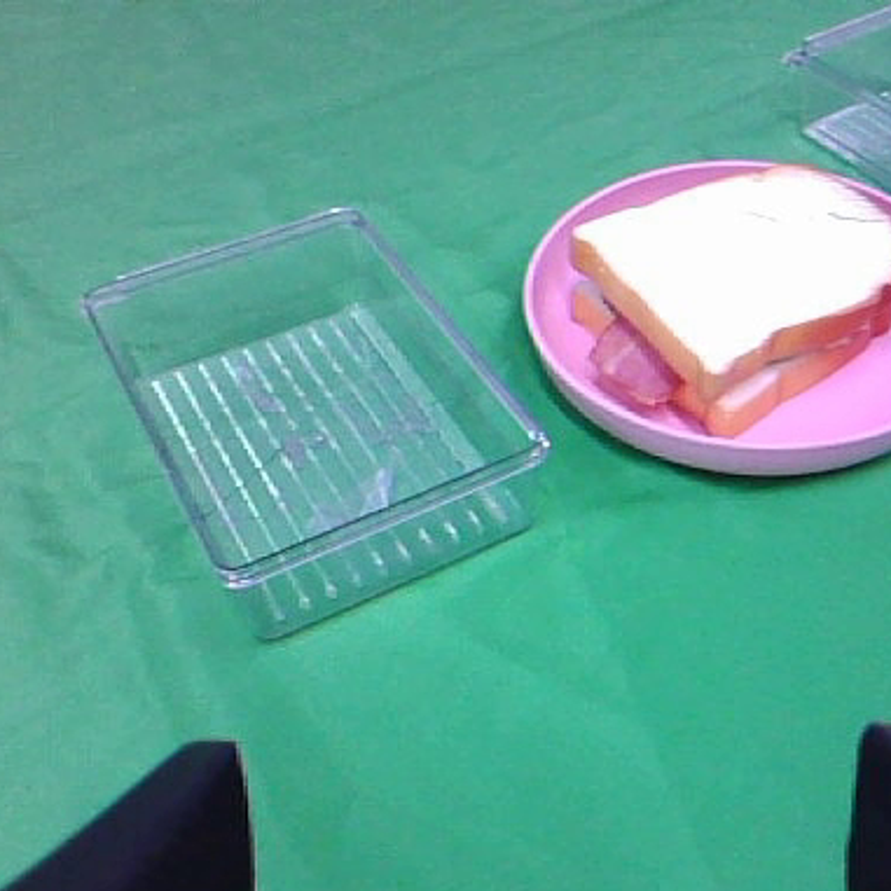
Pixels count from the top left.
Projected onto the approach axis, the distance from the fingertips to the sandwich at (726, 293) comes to 0.40 m.
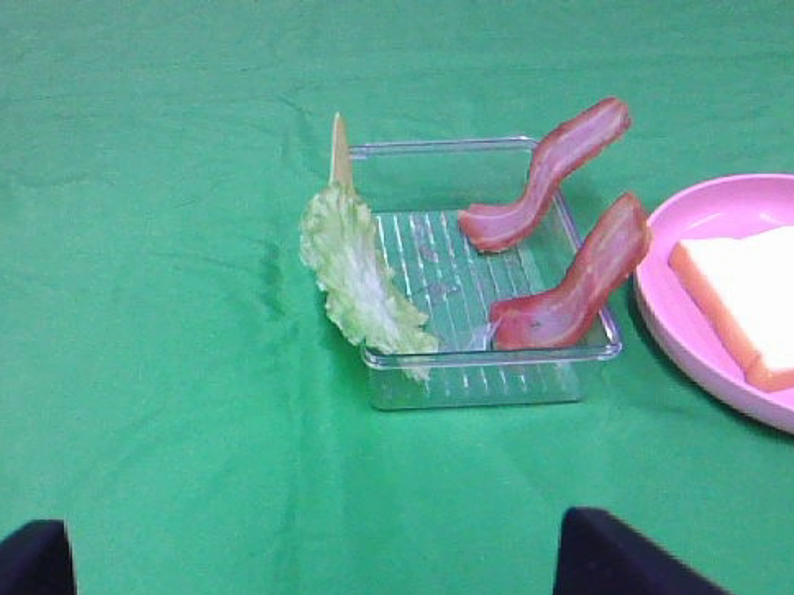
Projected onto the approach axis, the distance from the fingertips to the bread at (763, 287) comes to 0.35 m.
